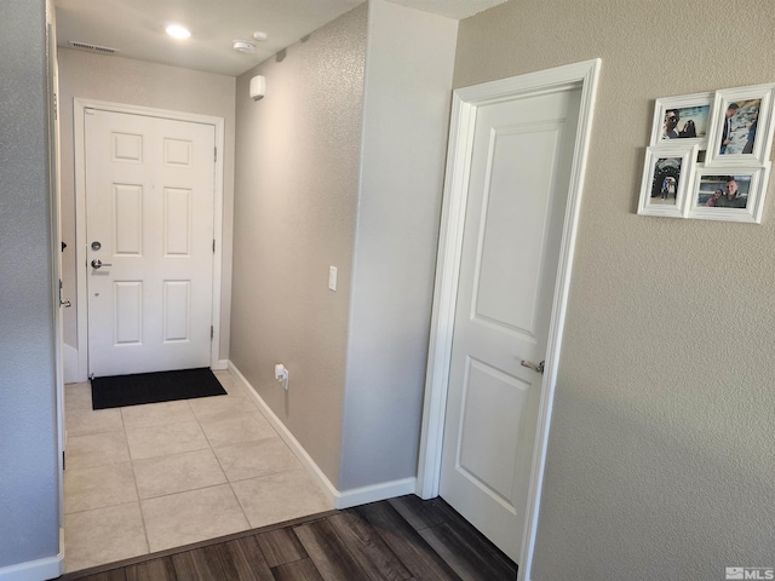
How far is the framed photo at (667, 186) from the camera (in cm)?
155.1
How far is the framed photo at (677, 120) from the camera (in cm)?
151.3
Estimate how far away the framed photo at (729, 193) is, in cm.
140.6
